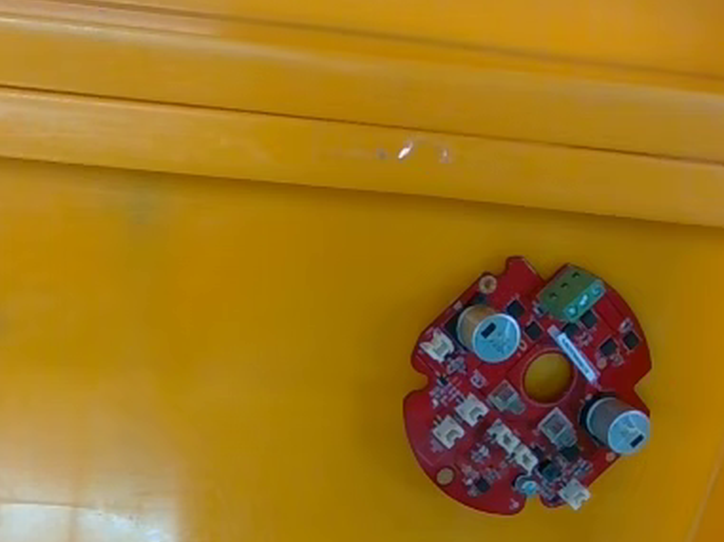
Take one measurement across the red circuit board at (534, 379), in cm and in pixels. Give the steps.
Real size ~ 9.0 cm
Endpoints: (433, 481), (619, 296)
Apparent size = sqrt((619 - 433)**2 + (481 - 296)**2) = 262 px
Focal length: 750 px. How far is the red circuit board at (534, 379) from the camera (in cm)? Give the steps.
Distance from the camera = focal length * real size / apparent size = 750 * 9.0 / 262 = 25.8 cm
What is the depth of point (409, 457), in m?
0.278
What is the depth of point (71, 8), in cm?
21.5
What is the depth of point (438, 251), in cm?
24.9
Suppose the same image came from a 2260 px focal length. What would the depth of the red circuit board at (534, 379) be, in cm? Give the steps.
Distance from the camera = focal length * real size / apparent size = 2260 * 9.0 / 262 = 77.6 cm
